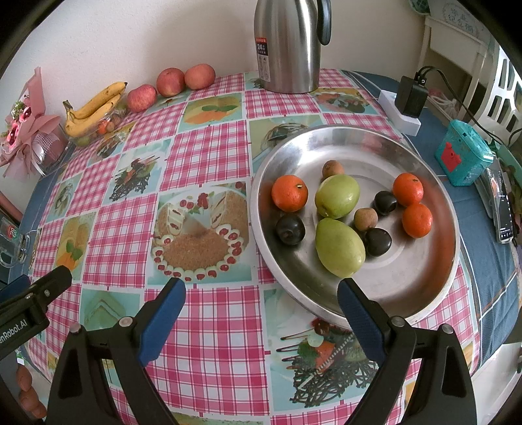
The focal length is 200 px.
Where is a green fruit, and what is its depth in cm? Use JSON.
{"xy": [339, 247], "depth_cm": 14.8}
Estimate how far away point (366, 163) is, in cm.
22.5
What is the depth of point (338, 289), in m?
0.104
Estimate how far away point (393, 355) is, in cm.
4.6
